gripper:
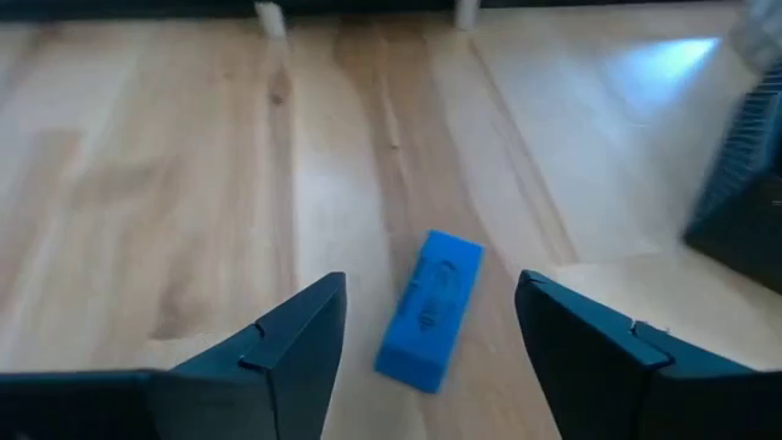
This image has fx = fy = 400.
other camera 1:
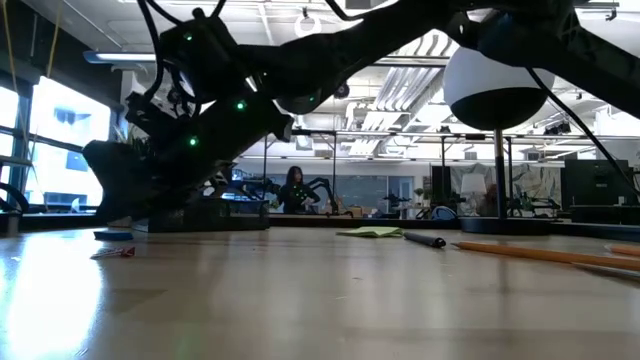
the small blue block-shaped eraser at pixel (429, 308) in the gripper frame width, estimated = 1.9 cm
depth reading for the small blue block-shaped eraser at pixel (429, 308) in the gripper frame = 12.2 cm
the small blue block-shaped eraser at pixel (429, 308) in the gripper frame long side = 5.0 cm
